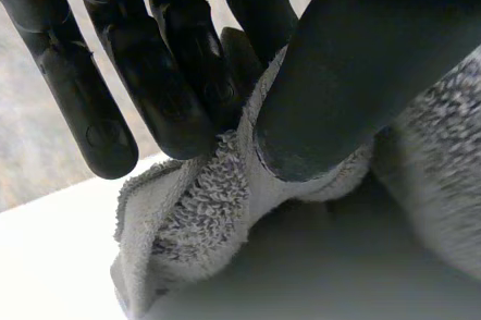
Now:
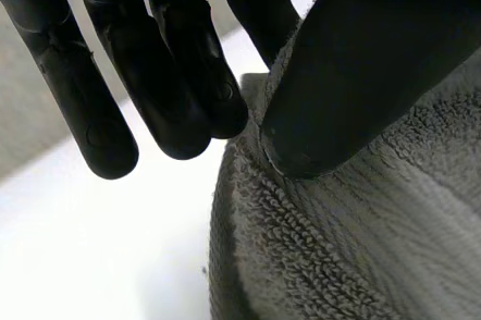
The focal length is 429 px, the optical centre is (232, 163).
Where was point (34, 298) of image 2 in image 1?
[40, 319]
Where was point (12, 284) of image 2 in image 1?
[24, 297]
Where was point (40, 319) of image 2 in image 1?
out of view
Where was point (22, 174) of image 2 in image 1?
[78, 190]
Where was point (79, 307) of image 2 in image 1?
out of view
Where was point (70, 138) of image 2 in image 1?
hidden
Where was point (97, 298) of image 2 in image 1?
out of view
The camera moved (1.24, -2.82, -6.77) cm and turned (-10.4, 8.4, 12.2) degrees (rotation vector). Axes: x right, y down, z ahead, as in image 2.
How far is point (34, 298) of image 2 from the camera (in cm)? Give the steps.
Match in image 1: (40, 319)
Lens distortion: small
With the camera's turn undone = (40, 319) rotated by (10.4, -8.4, -12.2) degrees = (4, 287)
Parallax in x = 4 - 34 = -30 px
Pixels from centre = 4 - 232 = -228 px
Depth = (focal length * move right - pixels from centre * move ahead) / parallax = (429 * 1.24 - (-228) * (-6.77)) / (-30) = (531.96 - 1543.56) / (-30) = -1011.6 / (-30) = 33.7 cm
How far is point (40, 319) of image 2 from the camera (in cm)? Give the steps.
Match in image 1: out of view, so can't triangulate
Depth by eye: about 32.1 cm
